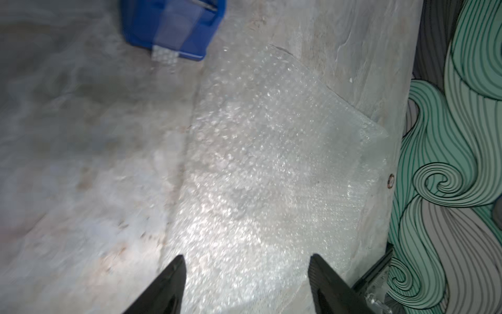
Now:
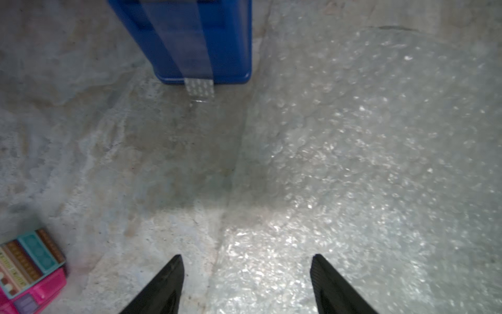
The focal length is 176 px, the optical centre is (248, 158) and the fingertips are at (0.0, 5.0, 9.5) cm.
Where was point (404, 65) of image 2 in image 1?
[287, 73]
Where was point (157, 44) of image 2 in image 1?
[154, 16]
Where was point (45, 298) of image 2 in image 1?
out of view
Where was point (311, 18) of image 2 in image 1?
[241, 27]
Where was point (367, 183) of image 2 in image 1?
[270, 140]
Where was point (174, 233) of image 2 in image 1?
[134, 182]
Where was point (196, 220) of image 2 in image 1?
[156, 169]
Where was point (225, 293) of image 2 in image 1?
[182, 225]
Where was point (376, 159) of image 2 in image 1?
[274, 126]
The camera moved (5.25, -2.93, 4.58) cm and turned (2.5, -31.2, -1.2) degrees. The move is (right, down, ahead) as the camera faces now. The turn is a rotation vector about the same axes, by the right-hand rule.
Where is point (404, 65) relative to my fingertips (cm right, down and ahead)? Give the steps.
Match in image 1: (287, 73)
Lens distortion: small
Without the rotation = (287, 73) rotated by (-2.5, 31.2, 1.2) degrees = (416, 57)
Shift in x = 416 - 404 = 12 px
Pixels from centre = 416 - 248 = 168 px
Depth = (focal length · move right - pixels from centre · move ahead) / shift = (176 · 5.25 - 168 · 4.58) / 12 = (924 - 769.44) / 12 = 154.56 / 12 = 12.9 cm
Right of the camera ≈ 11.5 cm
Down from the camera ≈ -6.4 cm
From the fingertips = (right, down, depth) - fingertips = (11.5, -6.4, 12.9) - (0.0, 5.0, 9.5) = (11.5, -11.4, 3.4) cm
Would the fingertips close on that exact spot? no
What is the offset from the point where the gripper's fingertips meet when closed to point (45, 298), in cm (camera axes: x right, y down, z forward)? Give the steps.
Match in image 1: out of view, so can't triangulate
Depth ≈ 12.0 cm
Right of the camera ≈ -14.0 cm
Down from the camera ≈ 9.0 cm
From the fingertips = (right, down, depth) - fingertips = (-14.0, 9.0, 12.0) - (0.0, 5.0, 9.5) = (-14.0, 4.0, 2.5) cm
Would the fingertips close on that exact spot? no
